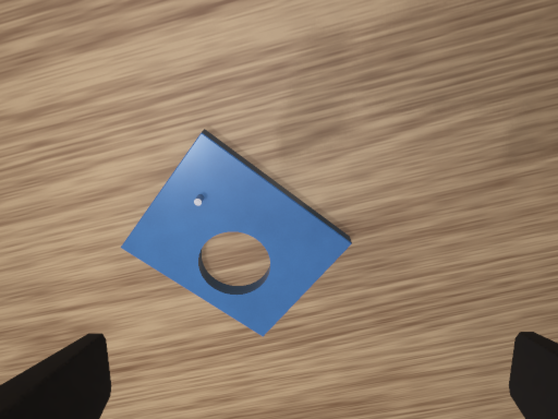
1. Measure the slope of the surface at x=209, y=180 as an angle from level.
0°
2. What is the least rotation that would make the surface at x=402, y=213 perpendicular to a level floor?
90°
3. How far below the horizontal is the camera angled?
67°
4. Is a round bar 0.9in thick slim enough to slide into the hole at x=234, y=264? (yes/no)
yes
